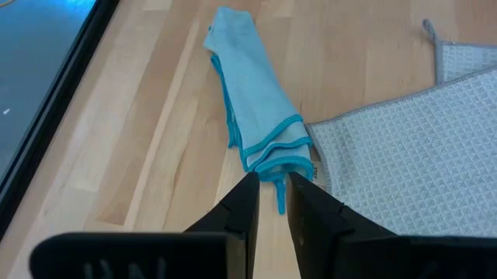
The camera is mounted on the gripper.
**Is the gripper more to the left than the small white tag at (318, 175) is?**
Yes

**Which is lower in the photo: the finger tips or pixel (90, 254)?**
Pixel (90, 254)

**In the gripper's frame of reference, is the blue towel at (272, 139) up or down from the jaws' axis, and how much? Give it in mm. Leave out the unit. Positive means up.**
-24

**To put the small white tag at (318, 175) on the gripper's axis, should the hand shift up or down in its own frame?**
down

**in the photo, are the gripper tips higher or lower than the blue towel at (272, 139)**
Lower

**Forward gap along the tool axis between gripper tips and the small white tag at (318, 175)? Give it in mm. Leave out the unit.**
120

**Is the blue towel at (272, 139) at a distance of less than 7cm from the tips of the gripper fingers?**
No

